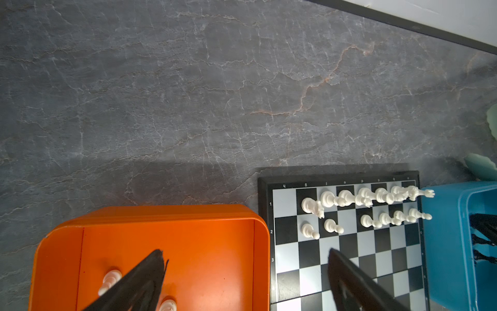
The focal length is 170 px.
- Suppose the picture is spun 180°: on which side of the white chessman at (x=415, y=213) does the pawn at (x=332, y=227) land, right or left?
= right
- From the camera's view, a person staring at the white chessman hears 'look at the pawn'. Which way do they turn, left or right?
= left
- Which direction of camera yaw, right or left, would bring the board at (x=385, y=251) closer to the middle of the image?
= right
